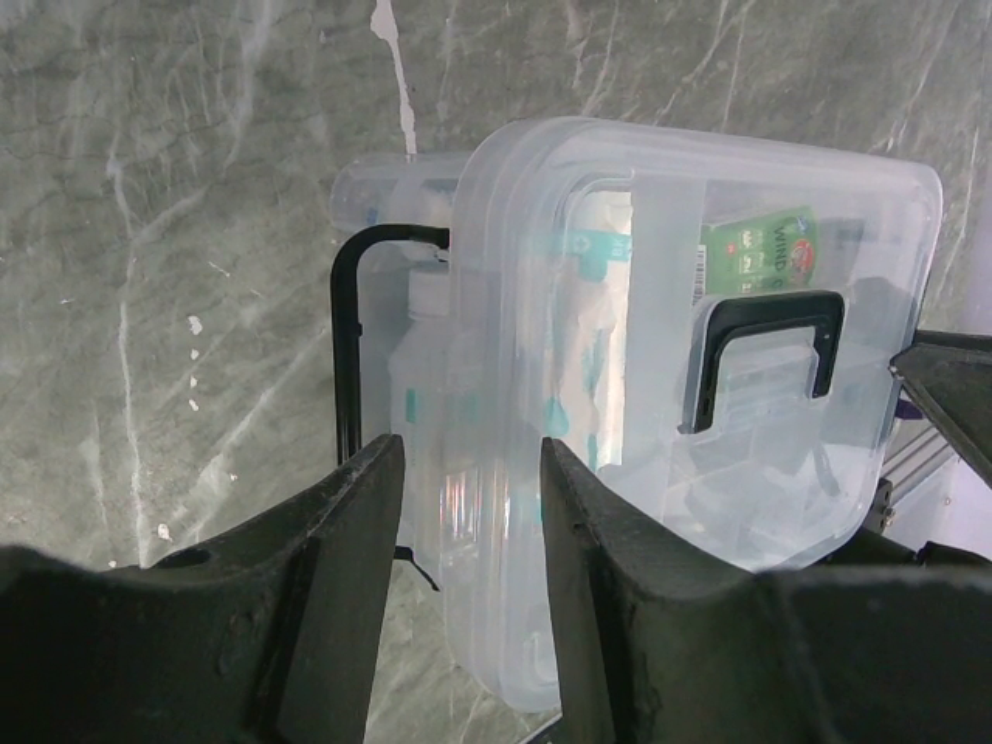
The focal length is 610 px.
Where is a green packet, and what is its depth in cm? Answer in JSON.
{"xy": [760, 254], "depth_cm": 18.7}
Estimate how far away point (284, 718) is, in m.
0.07
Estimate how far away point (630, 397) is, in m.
0.17
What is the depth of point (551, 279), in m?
0.14
